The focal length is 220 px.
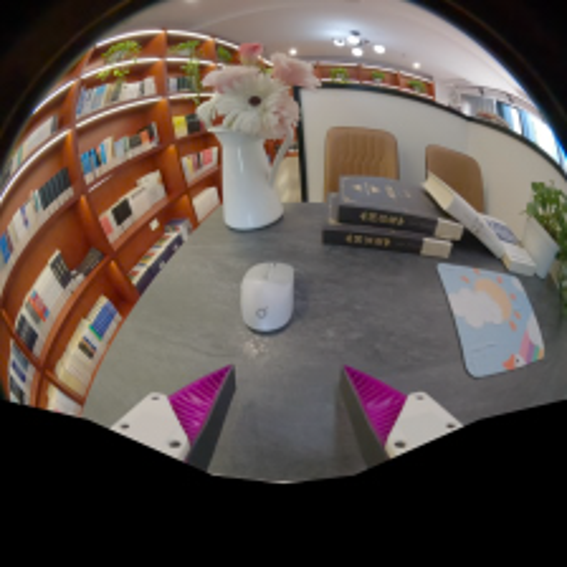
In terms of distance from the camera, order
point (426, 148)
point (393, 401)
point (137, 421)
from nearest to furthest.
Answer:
point (137, 421) < point (393, 401) < point (426, 148)

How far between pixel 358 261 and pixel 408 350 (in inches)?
6.29

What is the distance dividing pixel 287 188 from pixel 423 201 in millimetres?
3020

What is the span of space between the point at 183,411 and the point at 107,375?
237mm

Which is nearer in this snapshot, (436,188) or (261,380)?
(261,380)

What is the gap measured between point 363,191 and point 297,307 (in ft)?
0.835

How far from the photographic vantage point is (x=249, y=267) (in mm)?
342

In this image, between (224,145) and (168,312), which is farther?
(224,145)

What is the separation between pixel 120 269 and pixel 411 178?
185.3 centimetres

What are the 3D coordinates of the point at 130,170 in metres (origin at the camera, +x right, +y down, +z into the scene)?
(-1.155, -0.841, 1.188)

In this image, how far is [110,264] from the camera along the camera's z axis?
101.9 centimetres

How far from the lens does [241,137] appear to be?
31.6 cm

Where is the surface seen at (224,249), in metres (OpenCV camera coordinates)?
(-0.108, -0.060, 0.387)

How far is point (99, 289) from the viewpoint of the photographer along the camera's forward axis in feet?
3.572

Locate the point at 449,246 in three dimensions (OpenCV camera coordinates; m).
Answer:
(0.286, -0.062, 0.299)

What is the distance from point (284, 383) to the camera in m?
0.205

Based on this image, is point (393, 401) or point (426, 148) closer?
point (393, 401)

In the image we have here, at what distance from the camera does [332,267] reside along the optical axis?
323 millimetres

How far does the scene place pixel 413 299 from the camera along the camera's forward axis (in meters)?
0.261

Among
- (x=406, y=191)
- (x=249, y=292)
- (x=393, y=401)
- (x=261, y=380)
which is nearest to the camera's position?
(x=393, y=401)

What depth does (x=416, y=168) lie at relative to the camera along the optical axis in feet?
3.422

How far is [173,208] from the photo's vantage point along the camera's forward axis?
169.2 cm

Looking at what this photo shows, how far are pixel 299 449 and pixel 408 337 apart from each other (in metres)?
0.170
